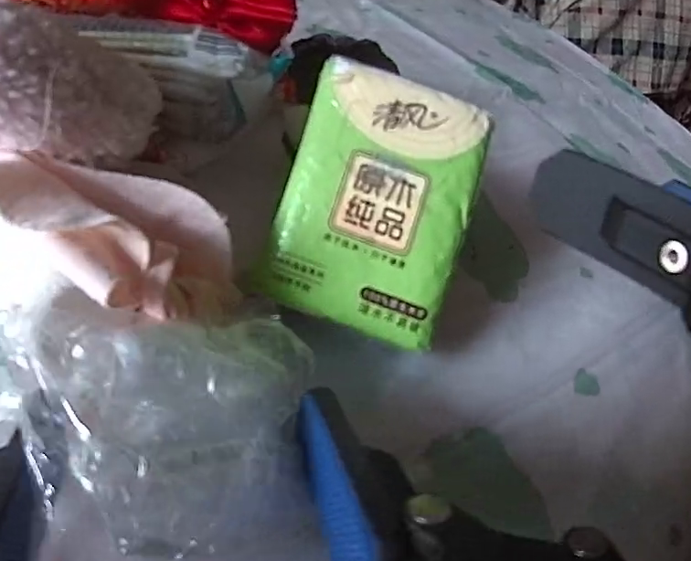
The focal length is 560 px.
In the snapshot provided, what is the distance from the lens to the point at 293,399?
10.8 cm

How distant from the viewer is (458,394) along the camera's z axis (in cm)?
15.5

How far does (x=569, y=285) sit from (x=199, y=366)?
16.3 centimetres

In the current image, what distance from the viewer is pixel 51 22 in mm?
97

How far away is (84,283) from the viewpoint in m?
0.10

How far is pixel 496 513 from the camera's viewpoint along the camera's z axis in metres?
0.13

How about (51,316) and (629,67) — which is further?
(629,67)

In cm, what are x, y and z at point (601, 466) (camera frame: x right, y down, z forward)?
(8.1, 5.4, 15.1)

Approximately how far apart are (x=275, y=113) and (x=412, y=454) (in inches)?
6.40

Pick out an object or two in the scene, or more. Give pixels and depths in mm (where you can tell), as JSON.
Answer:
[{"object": "green tissue pack", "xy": [381, 205], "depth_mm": 141}, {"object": "thin pink cloth", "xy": [106, 223], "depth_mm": 108}, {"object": "crumpled clear plastic wrap", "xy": [161, 423]}, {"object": "fluffy pale purple sock", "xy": [15, 75], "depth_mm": 91}]

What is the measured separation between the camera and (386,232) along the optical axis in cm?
14.2

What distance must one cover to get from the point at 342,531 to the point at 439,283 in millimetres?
73

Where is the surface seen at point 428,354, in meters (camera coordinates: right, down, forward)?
(0.025, 0.022, 0.163)

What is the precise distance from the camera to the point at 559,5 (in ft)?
2.25

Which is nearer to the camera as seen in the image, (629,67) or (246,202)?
(246,202)

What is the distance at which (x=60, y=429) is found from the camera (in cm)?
8.9

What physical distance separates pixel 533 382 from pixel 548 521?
0.05 metres
